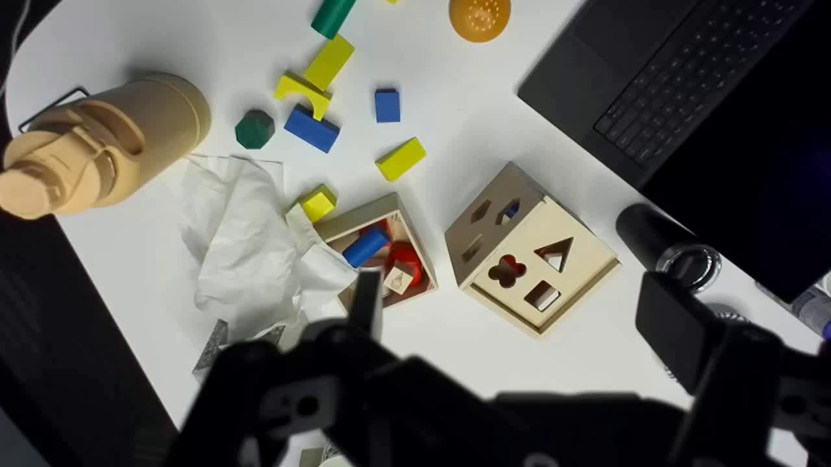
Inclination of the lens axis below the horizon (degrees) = 64
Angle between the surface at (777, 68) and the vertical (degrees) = 77
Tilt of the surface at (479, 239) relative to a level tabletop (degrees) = 90
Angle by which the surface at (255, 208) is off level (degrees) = 32
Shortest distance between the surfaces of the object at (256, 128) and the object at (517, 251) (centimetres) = 25.2
